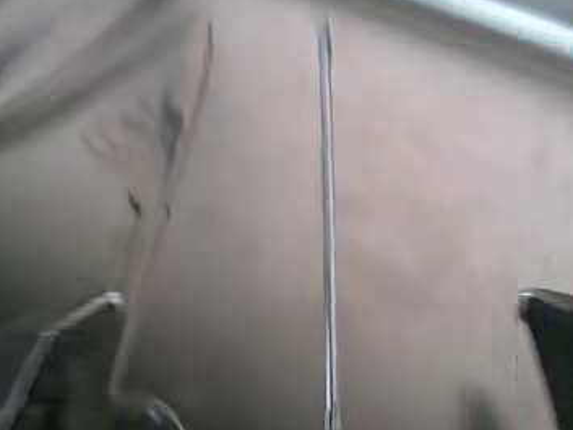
Depth estimate for pixel (x=211, y=137), please. [meters] Answer in JSON. Answer: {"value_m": 0.15}
For pixel (x=315, y=348) and pixel (x=385, y=132), whose distance to the camera is larger? Answer in JSON. Answer: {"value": "pixel (x=385, y=132)"}
Camera distance of pixel (x=367, y=150) in meters? Answer in JSON. Answer: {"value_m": 0.15}
What's the as-the-crow-flies distance from pixel (x=151, y=263) to pixel (x=211, y=137) in meters? Answer in JSON. Answer: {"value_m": 0.04}
From the camera, how far is pixel (x=210, y=240) in meters? Answer in JSON. Answer: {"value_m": 0.13}
Give me the depth of pixel (x=411, y=242). [meters] Answer in JSON. Answer: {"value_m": 0.13}
Let me know the depth of pixel (x=151, y=263). [meters] Answer in JSON. Answer: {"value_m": 0.13}
